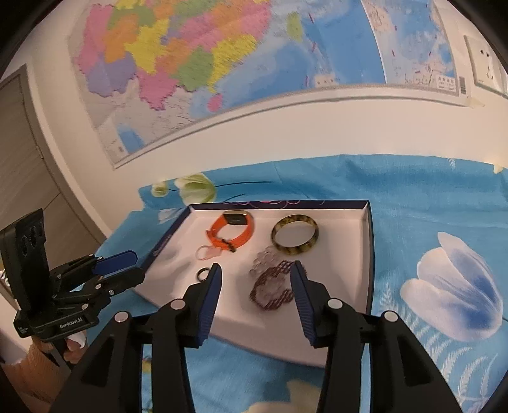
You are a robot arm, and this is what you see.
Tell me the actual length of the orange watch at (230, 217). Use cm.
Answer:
9.2
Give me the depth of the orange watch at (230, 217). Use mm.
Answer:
292
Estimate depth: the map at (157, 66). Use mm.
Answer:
258
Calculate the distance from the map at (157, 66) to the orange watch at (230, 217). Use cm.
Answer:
33.7
